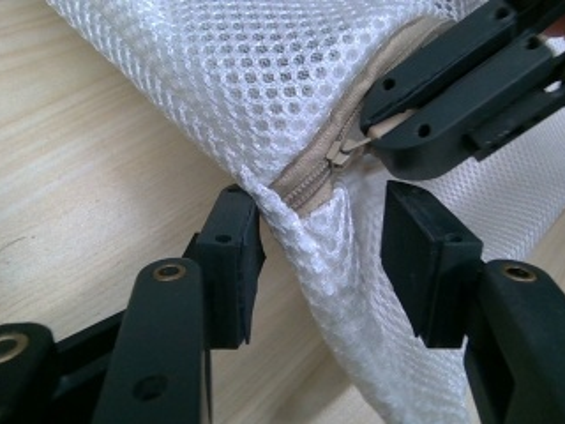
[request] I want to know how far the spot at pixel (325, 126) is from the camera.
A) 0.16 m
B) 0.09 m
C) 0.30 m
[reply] B) 0.09 m
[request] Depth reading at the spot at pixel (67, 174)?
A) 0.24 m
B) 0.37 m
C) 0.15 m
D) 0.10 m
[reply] C) 0.15 m
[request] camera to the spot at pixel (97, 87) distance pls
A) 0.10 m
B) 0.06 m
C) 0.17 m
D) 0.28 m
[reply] C) 0.17 m
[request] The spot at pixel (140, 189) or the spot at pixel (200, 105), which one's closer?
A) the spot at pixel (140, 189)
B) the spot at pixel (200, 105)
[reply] B) the spot at pixel (200, 105)
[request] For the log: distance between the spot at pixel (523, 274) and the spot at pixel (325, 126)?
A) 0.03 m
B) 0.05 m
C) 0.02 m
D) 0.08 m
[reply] B) 0.05 m
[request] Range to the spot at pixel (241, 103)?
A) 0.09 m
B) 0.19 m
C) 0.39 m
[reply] A) 0.09 m
